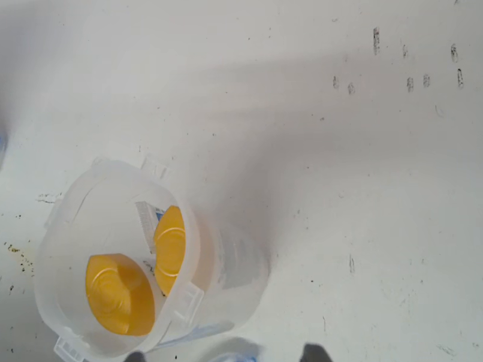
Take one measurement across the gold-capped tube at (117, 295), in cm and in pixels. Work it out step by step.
Actual size ~ 3.1 cm
Edge pixels: (86, 295), (153, 295)
Size in the image = 153 - 86 = 67 px
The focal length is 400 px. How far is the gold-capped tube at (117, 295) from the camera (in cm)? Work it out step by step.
Distance = focal length * actual size / size in the image = 400 * 3.1 / 67 = 18.5 cm
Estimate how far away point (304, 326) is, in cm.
26.0
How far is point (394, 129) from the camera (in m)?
0.278
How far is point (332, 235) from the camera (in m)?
0.271
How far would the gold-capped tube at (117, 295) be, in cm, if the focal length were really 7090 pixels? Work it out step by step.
Distance = focal length * actual size / size in the image = 7090 * 3.1 / 67 = 328.0 cm
